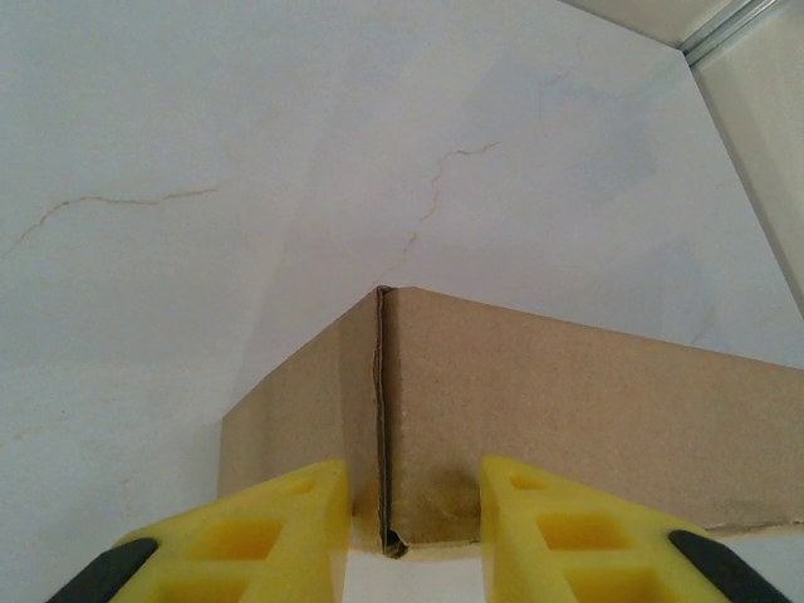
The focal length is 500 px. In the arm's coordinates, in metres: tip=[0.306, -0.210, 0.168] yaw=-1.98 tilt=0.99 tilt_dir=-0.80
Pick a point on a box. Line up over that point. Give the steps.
Box: pixel (422, 382)
Going straight down, the gripper lands at: (410, 484)
Gap right in the picture: about 0.001 m
Gap up in the picture: about 0.019 m
Picture right, in the arm's axes = (cos(yaw), sin(yaw)) = (cos(-1.98), sin(-1.98)) = (-0.398, -0.917)
Picture up, in the arm's axes = (-sin(yaw), cos(yaw)) = (0.917, -0.398)
Move = gap right * picture right + gap up * picture up = 0.001 * (-0.398, -0.917) + 0.019 * (0.917, -0.398) = (0.017, -0.008) m
New position = tip + move = (0.306, -0.210) + (0.017, -0.008) = (0.323, -0.218) m
Length of the move = sqrt(0.017^2 + (-0.008)^2) = 0.019 m
Already lined up (within 0.02 m)? 0.019 < 0.02, so yes
